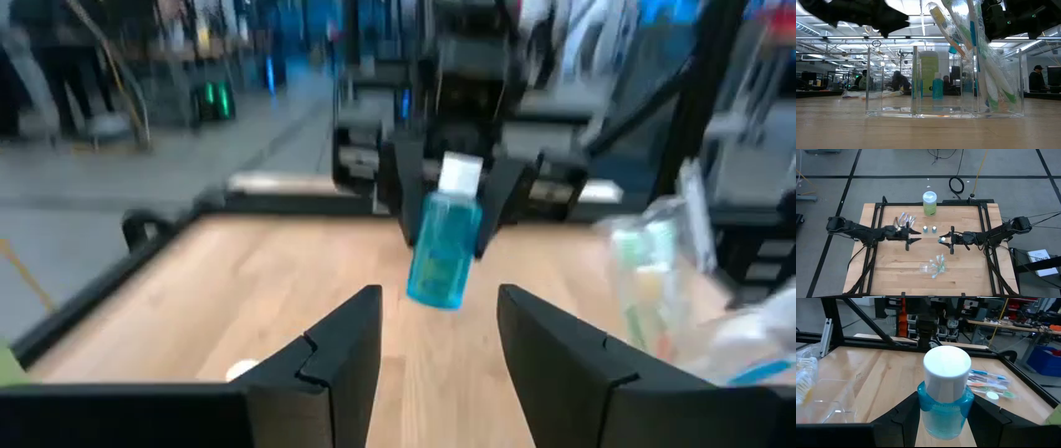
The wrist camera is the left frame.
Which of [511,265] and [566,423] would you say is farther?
[511,265]

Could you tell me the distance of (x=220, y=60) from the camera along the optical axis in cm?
468.9

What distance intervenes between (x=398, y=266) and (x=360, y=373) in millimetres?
454

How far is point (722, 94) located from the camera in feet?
1.710

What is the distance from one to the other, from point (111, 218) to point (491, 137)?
300.1 centimetres

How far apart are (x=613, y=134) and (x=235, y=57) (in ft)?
17.383

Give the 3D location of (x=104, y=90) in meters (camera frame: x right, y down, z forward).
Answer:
(-2.985, -1.386, 4.011)

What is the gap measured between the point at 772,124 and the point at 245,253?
14.149 ft

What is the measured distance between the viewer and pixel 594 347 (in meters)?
0.068

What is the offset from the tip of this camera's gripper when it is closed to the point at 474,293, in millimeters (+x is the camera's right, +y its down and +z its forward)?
(77, 60, 369)

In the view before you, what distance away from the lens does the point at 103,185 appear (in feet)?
10.114

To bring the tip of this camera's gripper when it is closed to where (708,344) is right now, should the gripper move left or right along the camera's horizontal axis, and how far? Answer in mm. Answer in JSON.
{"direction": "right", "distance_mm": 146}

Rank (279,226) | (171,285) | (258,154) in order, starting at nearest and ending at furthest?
(171,285), (279,226), (258,154)

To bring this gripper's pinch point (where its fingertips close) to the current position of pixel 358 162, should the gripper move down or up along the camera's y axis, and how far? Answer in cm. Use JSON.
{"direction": "up", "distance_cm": 6.8}

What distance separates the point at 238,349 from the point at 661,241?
14.59 inches

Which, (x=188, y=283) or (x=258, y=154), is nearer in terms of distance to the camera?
(x=188, y=283)

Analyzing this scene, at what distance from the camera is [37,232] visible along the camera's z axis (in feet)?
7.929

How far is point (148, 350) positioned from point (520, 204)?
378mm

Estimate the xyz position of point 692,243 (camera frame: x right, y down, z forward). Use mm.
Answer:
(393, 23, 536)

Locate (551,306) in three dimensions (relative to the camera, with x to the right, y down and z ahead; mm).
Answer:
(33, 18, 89)

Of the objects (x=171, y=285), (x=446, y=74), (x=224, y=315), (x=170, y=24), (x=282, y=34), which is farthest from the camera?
(x=282, y=34)

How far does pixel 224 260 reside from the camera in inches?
21.42

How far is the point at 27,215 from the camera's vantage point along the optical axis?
262.6 cm

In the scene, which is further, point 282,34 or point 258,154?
point 282,34

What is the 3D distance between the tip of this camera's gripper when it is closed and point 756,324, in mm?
170

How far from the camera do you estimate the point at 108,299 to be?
0.466 meters

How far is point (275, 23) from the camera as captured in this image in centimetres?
484.7
